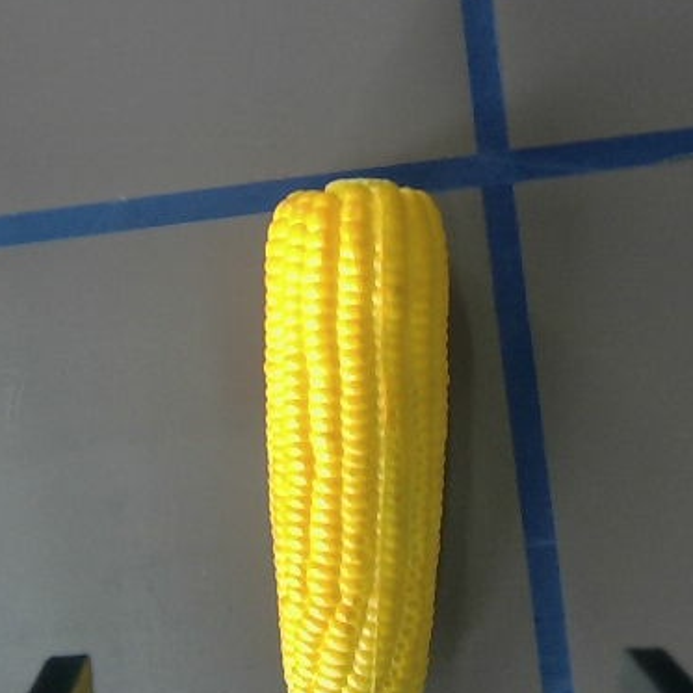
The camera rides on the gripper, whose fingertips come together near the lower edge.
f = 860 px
Query: how far in front of the tool tip is the corn located at [357, 290], along the approach
(in cm)
Result: 7
Query: Compute the up-down displacement of the corn located at [357, 290] from the gripper's pointing axis in the gripper's own frame. (in cm)
Result: up by 7
